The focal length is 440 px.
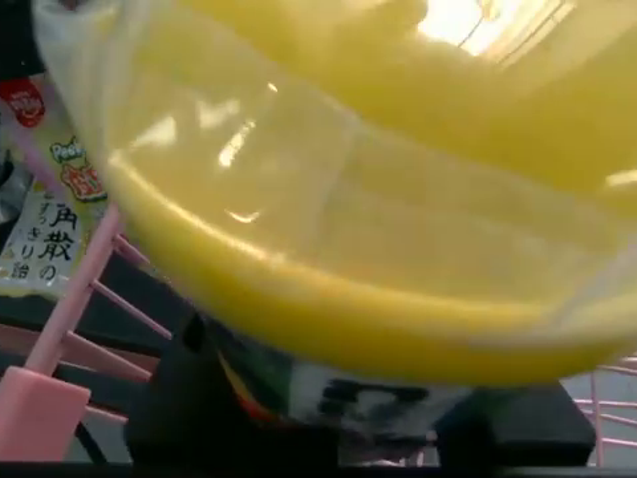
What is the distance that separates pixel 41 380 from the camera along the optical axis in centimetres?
13.5

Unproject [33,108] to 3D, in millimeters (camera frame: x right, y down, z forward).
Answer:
(-208, -95, 306)

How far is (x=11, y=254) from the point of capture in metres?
0.45

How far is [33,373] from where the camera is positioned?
0.14m

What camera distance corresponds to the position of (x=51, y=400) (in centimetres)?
13.6

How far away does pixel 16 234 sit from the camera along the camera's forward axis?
18.28 inches

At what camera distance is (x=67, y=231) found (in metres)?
0.45

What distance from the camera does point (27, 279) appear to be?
437 millimetres

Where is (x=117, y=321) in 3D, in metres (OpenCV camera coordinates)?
(-0.191, 0.079, 0.402)

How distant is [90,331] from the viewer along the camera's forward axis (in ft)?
1.33

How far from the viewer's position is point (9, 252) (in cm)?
45.6
